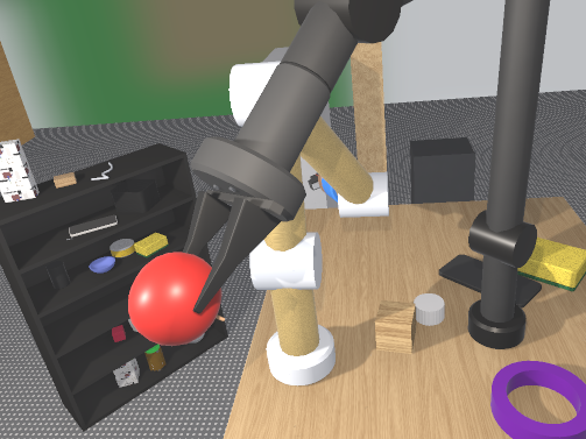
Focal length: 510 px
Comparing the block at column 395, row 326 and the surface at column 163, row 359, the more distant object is the surface at column 163, row 359.
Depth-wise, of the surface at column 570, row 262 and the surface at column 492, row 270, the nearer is the surface at column 492, row 270.
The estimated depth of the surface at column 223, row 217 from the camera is 15.3 in.
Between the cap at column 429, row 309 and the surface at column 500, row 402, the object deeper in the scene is the cap at column 429, row 309.
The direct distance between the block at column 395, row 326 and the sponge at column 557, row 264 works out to 11.2 in.
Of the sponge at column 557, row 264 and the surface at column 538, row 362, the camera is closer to the surface at column 538, row 362.
